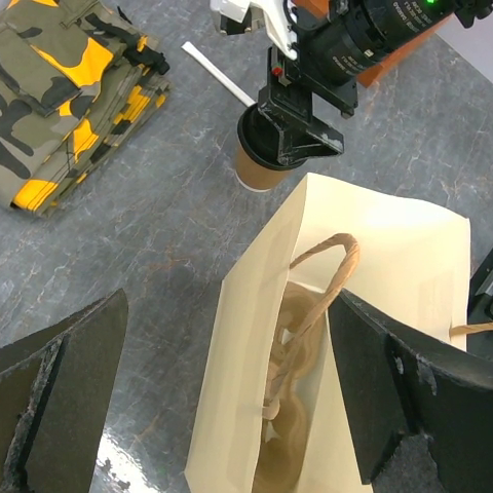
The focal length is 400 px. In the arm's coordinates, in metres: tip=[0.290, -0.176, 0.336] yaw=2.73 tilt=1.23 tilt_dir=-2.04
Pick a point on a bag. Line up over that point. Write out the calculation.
Bag: pixel (413, 269)
Spot straight below the gripper: (183, 362)
Error right in the picture ≈ 0.142 m
Error up in the picture ≈ 0.045 m
Picture right, in the arm's axes = (cos(yaw), sin(yaw)) = (cos(2.73), sin(2.73)) = (-0.916, 0.400)
Picture up, in the arm's axes = (-sin(yaw), cos(yaw)) = (-0.400, -0.916)
Move = error right × picture right + error up × picture up = 0.142 × (-0.916, 0.400) + 0.045 × (-0.400, -0.916) = (-0.148, 0.016) m
New position = tip + move = (0.290, -0.176) + (-0.148, 0.016) = (0.142, -0.160) m
Distance to move = √((-0.148)² + 0.016²) = 0.149 m
Already lined up (within 0.02 m)? 0.149 ≥ 0.02, so no
